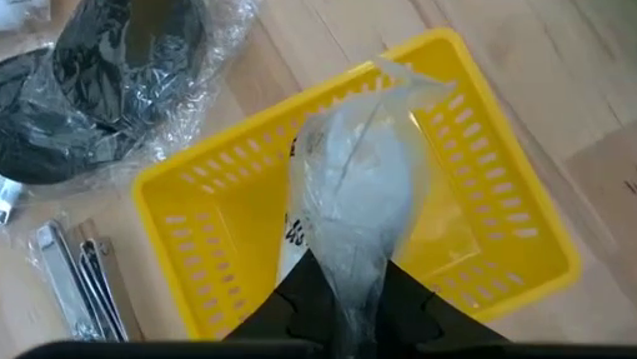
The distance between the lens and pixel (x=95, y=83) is 0.213 m.
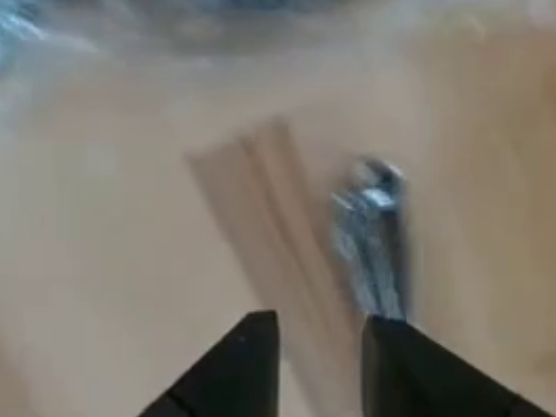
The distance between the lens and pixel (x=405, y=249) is 0.152 m.
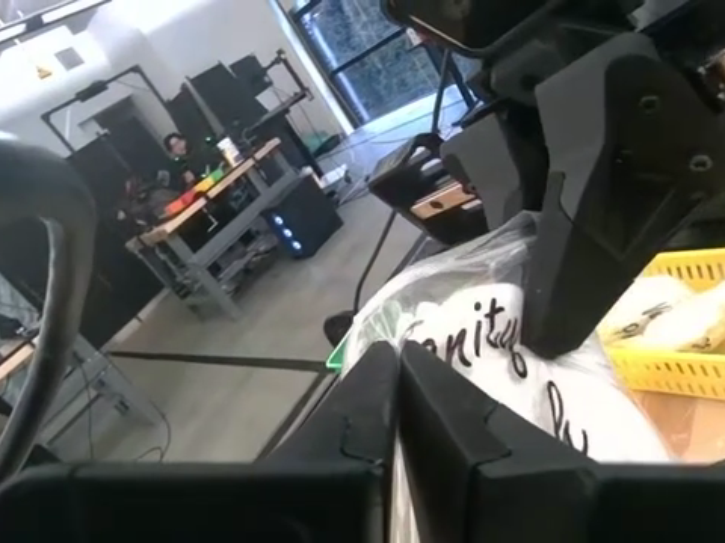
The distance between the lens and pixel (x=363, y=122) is 5.412 m.
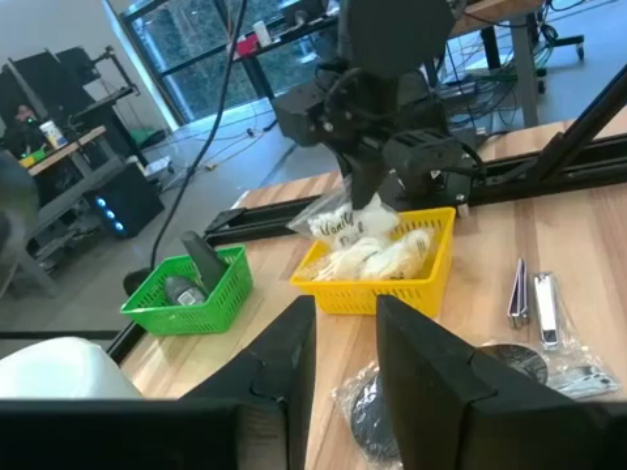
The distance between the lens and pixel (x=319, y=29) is 3.770 m.
